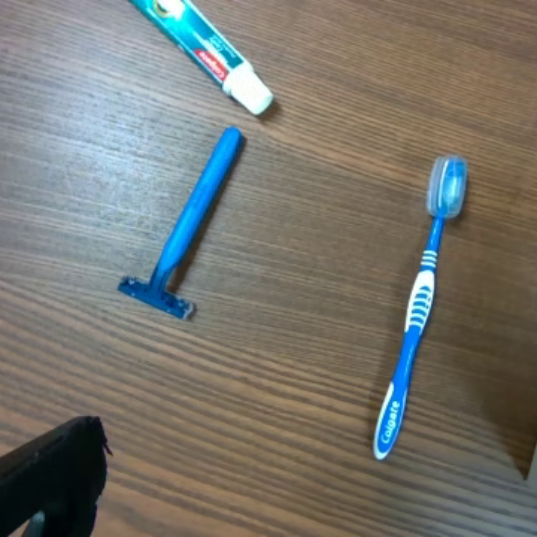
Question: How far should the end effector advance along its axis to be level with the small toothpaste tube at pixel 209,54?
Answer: 22.2 cm

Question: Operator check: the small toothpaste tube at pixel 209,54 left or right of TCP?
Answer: left

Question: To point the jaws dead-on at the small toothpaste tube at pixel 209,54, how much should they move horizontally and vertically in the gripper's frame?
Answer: 7.2 cm left / 6.2 cm up

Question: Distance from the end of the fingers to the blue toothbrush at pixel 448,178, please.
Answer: 21.0 cm

